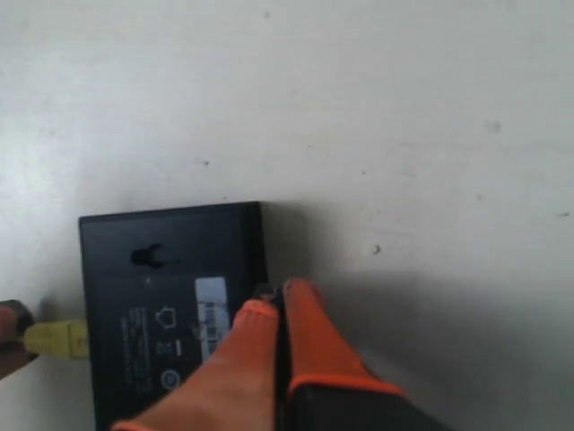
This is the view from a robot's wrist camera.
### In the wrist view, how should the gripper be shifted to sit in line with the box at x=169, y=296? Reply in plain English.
3.2 cm to the left and 0.2 cm up, then it's aligned.

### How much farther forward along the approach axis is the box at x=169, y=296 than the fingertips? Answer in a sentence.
The box at x=169, y=296 is 0.6 cm ahead.

